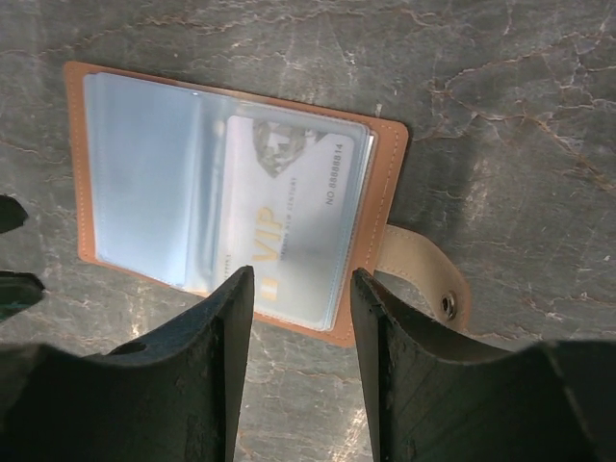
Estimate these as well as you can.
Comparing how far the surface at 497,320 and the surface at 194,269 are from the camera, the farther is the surface at 194,269.
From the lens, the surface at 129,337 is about 23 centimetres away.
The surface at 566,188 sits 14 centimetres from the camera.
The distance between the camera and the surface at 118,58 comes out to 17 centimetres.
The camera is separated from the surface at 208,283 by 19 centimetres.
